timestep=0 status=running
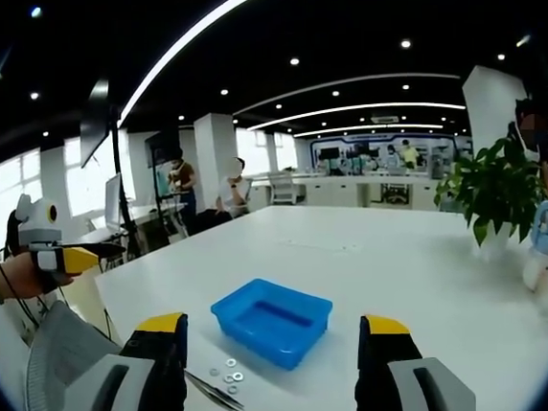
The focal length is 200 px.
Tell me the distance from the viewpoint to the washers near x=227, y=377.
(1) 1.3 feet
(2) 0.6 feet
(2) 0.6 feet
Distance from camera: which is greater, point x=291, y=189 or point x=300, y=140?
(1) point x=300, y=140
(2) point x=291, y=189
(1) point x=300, y=140
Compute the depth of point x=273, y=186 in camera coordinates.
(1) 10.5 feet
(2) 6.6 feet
(1) 10.5 feet
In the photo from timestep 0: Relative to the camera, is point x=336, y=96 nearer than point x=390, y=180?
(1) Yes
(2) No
(2) No
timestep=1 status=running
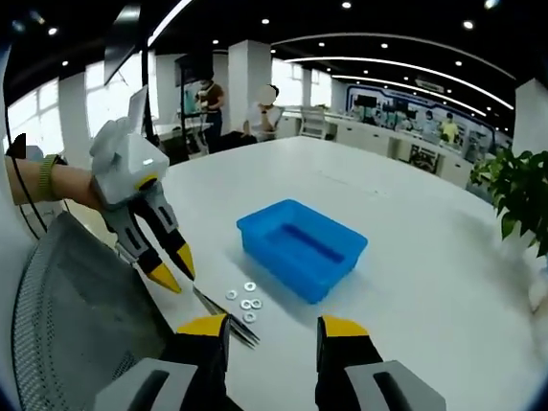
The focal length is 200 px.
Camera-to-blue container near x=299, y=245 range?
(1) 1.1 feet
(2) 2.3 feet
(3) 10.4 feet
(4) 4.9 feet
(1) 1.1 feet
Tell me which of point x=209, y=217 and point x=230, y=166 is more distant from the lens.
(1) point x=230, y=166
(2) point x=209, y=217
(1) point x=230, y=166
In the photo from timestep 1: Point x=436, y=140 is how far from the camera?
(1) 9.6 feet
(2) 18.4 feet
(1) 9.6 feet
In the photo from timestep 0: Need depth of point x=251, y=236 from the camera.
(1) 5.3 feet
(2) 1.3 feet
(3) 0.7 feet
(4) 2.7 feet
(4) 2.7 feet
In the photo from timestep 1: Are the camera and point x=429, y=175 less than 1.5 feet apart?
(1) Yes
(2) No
(2) No
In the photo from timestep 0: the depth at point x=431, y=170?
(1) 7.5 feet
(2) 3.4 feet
(1) 7.5 feet
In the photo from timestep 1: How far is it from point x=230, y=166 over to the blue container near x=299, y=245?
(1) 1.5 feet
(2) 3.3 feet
(1) 1.5 feet
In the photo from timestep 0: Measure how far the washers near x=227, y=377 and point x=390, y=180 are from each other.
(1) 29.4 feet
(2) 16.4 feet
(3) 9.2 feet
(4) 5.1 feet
(3) 9.2 feet
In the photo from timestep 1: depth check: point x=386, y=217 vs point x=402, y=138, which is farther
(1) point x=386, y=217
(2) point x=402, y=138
(2) point x=402, y=138
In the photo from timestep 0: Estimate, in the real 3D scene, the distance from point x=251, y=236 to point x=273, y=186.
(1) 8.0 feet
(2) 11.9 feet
(1) 8.0 feet
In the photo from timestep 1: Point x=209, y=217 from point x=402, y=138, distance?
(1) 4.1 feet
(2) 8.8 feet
(2) 8.8 feet
